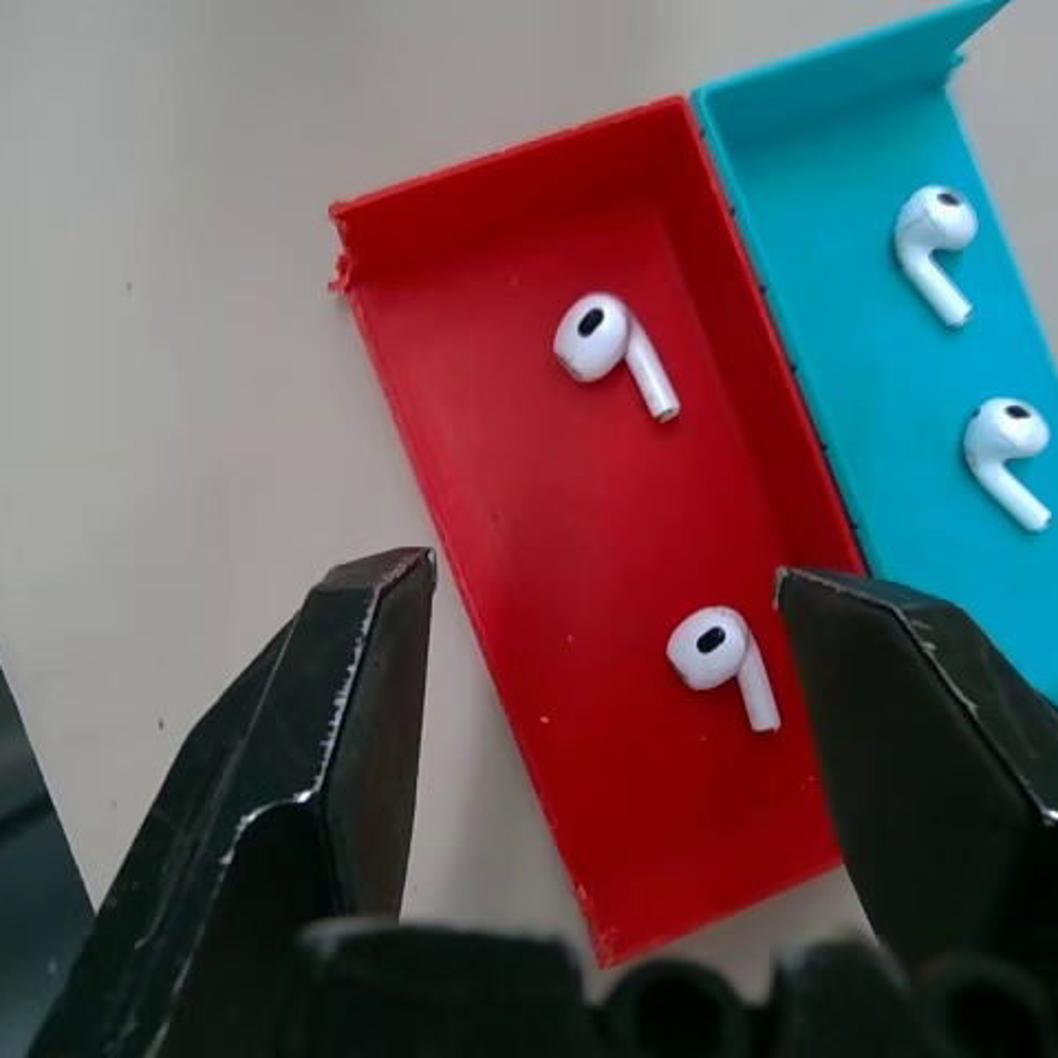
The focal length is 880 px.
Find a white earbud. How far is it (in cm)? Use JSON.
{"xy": [713, 649], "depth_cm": 18.3}
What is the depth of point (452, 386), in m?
0.185
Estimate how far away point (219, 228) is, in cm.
18.4
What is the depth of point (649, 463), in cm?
18.8
